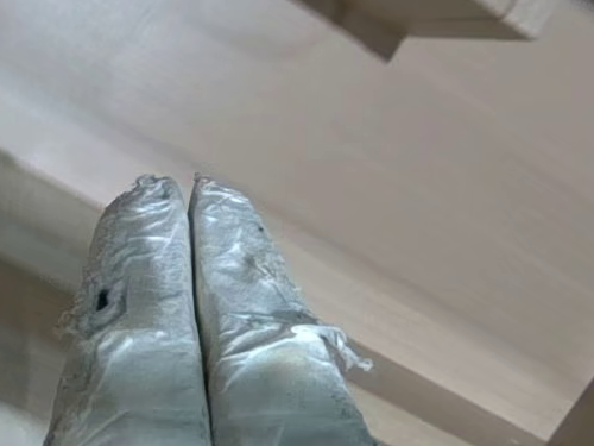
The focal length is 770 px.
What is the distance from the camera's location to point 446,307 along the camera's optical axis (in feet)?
1.62

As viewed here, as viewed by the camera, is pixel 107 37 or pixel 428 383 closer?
pixel 107 37

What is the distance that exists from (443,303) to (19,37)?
0.29m

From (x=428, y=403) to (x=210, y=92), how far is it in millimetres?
224

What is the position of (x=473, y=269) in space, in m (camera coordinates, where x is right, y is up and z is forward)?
(0.100, -0.028, 0.493)

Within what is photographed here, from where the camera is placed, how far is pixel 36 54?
37.1 centimetres

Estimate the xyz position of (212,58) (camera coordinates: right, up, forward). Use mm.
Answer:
(-46, 86, 406)

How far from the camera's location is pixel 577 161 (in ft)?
1.65

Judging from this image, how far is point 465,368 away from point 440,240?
89mm

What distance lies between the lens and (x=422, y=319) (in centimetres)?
48.9

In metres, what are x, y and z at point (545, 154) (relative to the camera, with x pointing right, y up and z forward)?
(0.138, 0.039, 0.492)

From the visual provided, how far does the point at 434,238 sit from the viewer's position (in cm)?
47.8

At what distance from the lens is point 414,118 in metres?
0.46

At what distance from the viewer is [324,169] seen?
44.2 centimetres

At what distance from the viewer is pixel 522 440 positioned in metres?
0.53

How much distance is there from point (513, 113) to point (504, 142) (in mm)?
17

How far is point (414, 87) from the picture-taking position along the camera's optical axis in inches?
17.77

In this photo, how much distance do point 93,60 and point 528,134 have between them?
0.834 ft

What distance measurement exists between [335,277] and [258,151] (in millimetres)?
89
